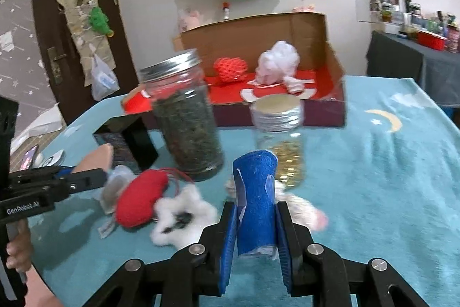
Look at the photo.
[request] If the arm must approach the blue roll from the side without crossing over the red sponge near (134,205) in the image, should it come from the left or right?
A. right
B. left
[reply] A
[request] Gust hitting the red sponge on its centre-facing side: would it move left or right in the photo?
A. left
B. right
[reply] A
